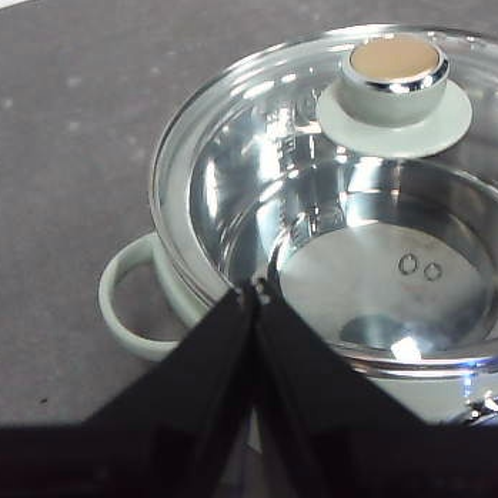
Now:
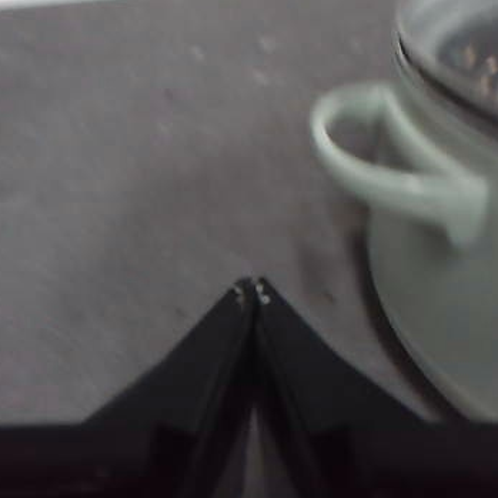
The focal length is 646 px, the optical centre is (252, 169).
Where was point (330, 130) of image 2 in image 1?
[111, 296]
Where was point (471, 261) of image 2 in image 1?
hidden
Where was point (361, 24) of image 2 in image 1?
[159, 44]
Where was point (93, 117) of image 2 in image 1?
out of view
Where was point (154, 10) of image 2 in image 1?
out of view
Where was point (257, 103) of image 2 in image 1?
[76, 159]
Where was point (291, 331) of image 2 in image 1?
on the gripper
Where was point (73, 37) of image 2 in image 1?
out of view
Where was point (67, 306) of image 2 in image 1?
out of view
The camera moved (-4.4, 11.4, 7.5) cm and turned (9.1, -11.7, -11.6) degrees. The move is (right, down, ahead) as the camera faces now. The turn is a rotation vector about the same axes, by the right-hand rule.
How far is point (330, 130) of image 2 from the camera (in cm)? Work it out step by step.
Match in image 1: (111, 296)
Lens distortion: small
Without the rotation = (111, 296) rotated by (-9.1, 11.7, 11.6) degrees = (208, 383)
Disparity in y = 383 − 130 = 253 px
Pixels from centre = 383 − 169 = 214 px
Depth = (focal length × move down − pixels from centre × move ahead) / disparity = (646 × 11.4 − 214 × 7.5) / 253 = (7364.4 − 1605) / 253 = 5759.4 / 253 = 22.8 cm
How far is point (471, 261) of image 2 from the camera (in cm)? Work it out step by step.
Match in image 1: hidden, so can't triangulate
Depth ≈ 20.9 cm
